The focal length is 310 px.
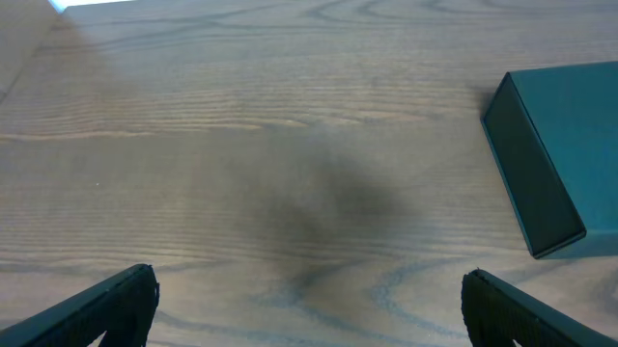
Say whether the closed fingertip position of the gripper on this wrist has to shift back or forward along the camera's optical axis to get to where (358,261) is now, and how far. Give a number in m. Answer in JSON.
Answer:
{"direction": "forward", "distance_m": 0.234}

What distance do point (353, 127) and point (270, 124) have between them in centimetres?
11.3

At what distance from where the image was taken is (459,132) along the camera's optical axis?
0.394 metres

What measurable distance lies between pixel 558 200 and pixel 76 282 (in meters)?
0.495

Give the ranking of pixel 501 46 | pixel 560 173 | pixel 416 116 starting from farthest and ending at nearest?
pixel 501 46 > pixel 416 116 > pixel 560 173

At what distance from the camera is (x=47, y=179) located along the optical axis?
0.427 meters

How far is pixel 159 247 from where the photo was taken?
36.0 cm

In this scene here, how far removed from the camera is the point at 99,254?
36.3cm

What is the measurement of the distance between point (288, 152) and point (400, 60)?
0.735 ft

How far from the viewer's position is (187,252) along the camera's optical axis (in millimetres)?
354

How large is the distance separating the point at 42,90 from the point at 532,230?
28.96 inches

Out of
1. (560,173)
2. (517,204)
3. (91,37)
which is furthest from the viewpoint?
(91,37)

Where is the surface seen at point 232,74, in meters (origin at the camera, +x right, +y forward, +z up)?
(-0.125, 0.491, 0.156)

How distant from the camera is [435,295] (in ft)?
1.001

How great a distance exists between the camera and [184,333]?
31.2cm

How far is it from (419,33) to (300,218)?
13.92 inches

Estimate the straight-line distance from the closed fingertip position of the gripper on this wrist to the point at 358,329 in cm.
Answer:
23.7

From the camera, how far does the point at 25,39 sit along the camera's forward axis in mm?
571

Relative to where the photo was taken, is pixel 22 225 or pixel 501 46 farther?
pixel 501 46

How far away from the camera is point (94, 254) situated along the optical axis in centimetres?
36.4

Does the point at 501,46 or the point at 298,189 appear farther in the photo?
the point at 501,46

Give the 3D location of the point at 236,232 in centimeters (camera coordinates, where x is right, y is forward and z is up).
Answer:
(-8.7, 36.0, -6.8)

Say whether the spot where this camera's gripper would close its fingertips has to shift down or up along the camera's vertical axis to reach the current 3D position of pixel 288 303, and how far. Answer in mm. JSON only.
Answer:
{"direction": "down", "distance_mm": 97}

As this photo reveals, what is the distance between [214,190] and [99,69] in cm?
34.8

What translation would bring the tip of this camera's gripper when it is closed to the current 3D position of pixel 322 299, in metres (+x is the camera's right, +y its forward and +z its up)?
(0.011, 0.219, -0.093)

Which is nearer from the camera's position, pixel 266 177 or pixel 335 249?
pixel 335 249

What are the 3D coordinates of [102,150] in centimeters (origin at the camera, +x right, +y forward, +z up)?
(-29.7, 44.2, 3.3)
